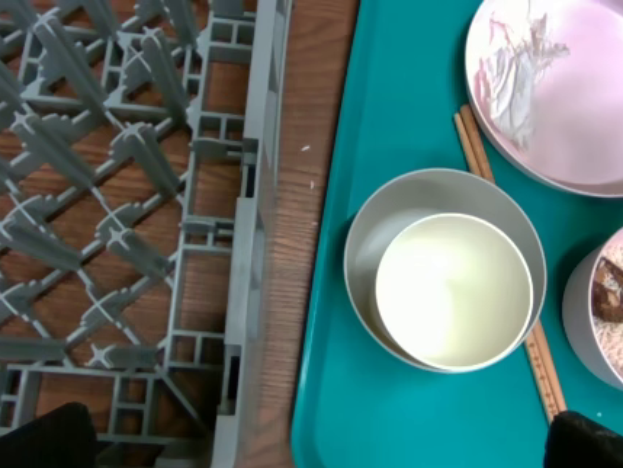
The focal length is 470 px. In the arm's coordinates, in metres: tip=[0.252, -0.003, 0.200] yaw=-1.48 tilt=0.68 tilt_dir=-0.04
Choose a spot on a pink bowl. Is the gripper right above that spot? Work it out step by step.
Pink bowl: pixel (622, 96)
Spot straight below the gripper: (285, 386)
Error right in the image ~ 0.251 m
Error up in the image ~ 0.216 m
Image right, in the arm's axes = (cos(yaw), sin(yaw)) = (cos(-1.48), sin(-1.48)) = (0.091, -0.996)
Image up, in the arm's axes = (-sin(yaw), cos(yaw)) = (0.996, 0.091)
Move = error right * image right + error up * image up = 0.251 * (0.091, -0.996) + 0.216 * (0.996, 0.091) = (0.238, -0.230) m
New position = tip + move = (0.252, -0.003) + (0.238, -0.230) = (0.490, -0.233) m
Length of the move = sqrt(0.238**2 + (-0.230)**2) = 0.331 m
Lined up (within 0.02 m)? 0.331 >= 0.02, so no
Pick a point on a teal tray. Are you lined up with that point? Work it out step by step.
Teal tray: pixel (418, 442)
Spot straight below the gripper: (285, 386)
Error right in the image ~ 0.084 m
Error up in the image ~ -0.034 m
Image right, in the arm's axes = (cos(yaw), sin(yaw)) = (cos(-1.48), sin(-1.48)) = (0.091, -0.996)
Image up, in the arm's axes = (-sin(yaw), cos(yaw)) = (0.996, 0.091)
Move = error right * image right + error up * image up = 0.084 * (0.091, -0.996) + (-0.034) * (0.996, 0.091) = (-0.026, -0.087) m
New position = tip + move = (0.252, -0.003) + (-0.026, -0.087) = (0.226, -0.090) m
Length of the move = sqrt((-0.026)**2 + (-0.087)**2) = 0.091 m
Lined up (within 0.02 m)? 0.091 >= 0.02, so no
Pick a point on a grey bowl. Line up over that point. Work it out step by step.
Grey bowl: pixel (432, 191)
Spot straight below the gripper: (285, 386)
Error right in the image ~ 0.084 m
Error up in the image ~ 0.118 m
Image right, in the arm's axes = (cos(yaw), sin(yaw)) = (cos(-1.48), sin(-1.48)) = (0.091, -0.996)
Image up, in the arm's axes = (-sin(yaw), cos(yaw)) = (0.996, 0.091)
Move = error right * image right + error up * image up = 0.084 * (0.091, -0.996) + 0.118 * (0.996, 0.091) = (0.125, -0.073) m
New position = tip + move = (0.252, -0.003) + (0.125, -0.073) = (0.377, -0.076) m
Length of the move = sqrt(0.125**2 + (-0.073)**2) = 0.145 m
Already lined up (within 0.02 m)? 0.145 >= 0.02, so no
